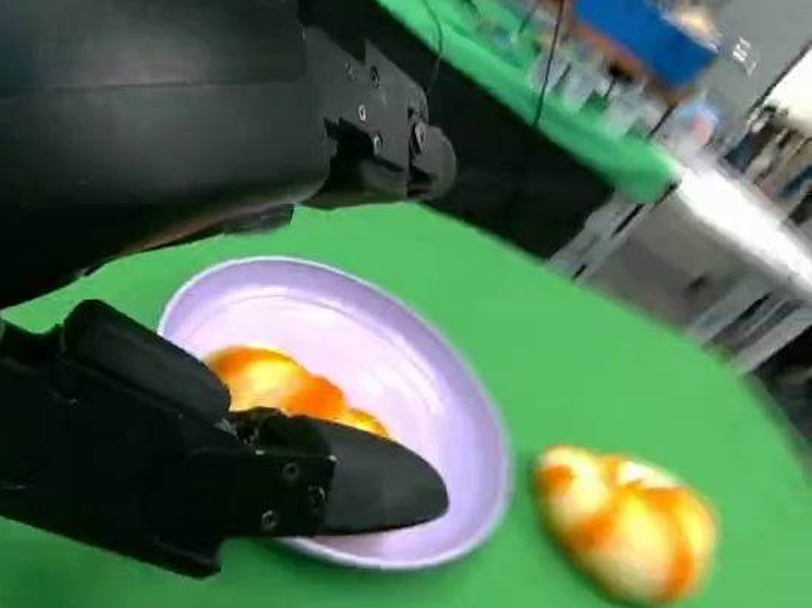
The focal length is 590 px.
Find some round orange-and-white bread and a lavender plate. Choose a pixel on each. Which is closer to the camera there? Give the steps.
Round orange-and-white bread: at (626, 520), depth ≈ 31.6 cm
Lavender plate: at (351, 333), depth ≈ 37.8 cm
Depths: 31.6 < 37.8
Answer: round orange-and-white bread
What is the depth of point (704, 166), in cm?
151.4
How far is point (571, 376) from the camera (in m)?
0.485
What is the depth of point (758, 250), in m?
1.135
